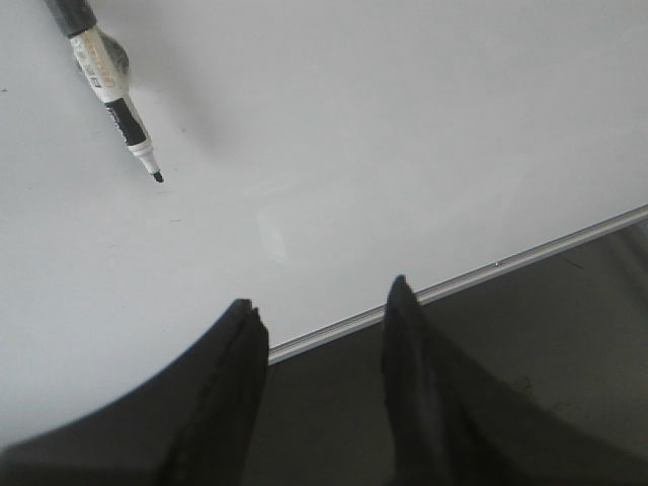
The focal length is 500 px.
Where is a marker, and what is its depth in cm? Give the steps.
Pixel: (109, 86)
Opposite edges: (96, 95), (125, 79)
Size in pixels = sqrt((125 - 96)**2 + (95 - 79)**2) = 33 px
Physical size ~ 1.9 cm
Distance from the camera = focal length * physical size / size in pixels = 500 * 1.9 / 33 = 28.8 cm
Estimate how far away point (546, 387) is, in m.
1.10
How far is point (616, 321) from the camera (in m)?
1.16
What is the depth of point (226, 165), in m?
0.35
